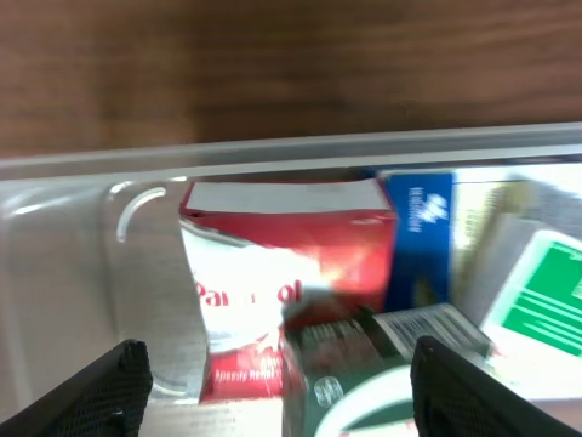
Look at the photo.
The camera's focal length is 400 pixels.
If the gripper were to line up with the green Zam-Buk box at pixel (x=347, y=382), would it shift left or right?
=> right
fingertips to the green Zam-Buk box at pixel (x=347, y=382), forward component along the tool axis only (m)? Number only.
=> 0.010
